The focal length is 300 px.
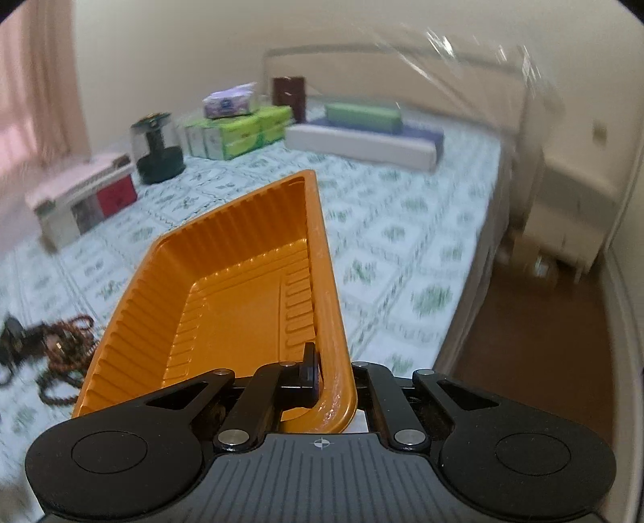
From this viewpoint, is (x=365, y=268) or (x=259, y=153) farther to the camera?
(x=259, y=153)

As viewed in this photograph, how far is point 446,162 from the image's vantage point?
669mm

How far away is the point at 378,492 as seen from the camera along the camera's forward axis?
0.133 feet

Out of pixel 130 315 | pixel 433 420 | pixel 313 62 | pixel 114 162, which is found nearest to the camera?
pixel 433 420

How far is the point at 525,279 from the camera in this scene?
1064mm

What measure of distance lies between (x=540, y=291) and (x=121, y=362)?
1386 mm

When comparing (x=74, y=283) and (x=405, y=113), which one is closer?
(x=74, y=283)

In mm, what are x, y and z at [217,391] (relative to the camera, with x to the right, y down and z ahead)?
(-29, 31, 75)

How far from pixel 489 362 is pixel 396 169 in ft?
2.17

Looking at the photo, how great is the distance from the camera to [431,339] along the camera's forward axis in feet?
0.89

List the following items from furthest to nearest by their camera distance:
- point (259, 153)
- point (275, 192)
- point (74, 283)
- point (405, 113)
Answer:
point (405, 113) → point (259, 153) → point (74, 283) → point (275, 192)

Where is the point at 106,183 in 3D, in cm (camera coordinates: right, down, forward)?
(-42.7, -19.1, 46.8)

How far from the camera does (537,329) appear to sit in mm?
901

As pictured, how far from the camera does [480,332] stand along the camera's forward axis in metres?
0.92

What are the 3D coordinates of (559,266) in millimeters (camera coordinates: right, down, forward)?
(1154, -63, 1121)

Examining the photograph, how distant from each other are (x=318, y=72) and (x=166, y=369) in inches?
71.75

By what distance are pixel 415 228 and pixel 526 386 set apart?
0.72 meters

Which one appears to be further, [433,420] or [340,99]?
[340,99]

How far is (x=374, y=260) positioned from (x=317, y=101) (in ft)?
4.84

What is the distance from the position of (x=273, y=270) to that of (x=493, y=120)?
1.43 m

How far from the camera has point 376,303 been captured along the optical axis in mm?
316

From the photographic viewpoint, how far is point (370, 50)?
4.131 feet

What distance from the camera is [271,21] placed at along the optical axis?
4.686ft
